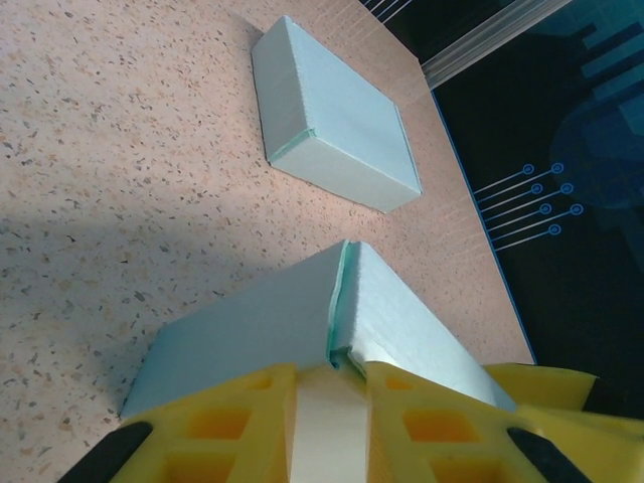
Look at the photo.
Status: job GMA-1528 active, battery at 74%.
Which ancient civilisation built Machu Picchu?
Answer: The Inca
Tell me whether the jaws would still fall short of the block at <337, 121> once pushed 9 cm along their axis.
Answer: yes
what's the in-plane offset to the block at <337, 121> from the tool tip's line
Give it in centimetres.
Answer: right by 0.6 cm / up by 2.3 cm
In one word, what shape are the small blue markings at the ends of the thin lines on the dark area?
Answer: Circular
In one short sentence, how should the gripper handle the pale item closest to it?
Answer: Grip it gently on opposite sides so it doesn't get crushed.
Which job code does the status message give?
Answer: GMA-1528
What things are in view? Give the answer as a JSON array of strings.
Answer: ["pale blue box", "pale blue box", "yellow gripper fingers", "speckled surface", "dark panel with blue markings"]
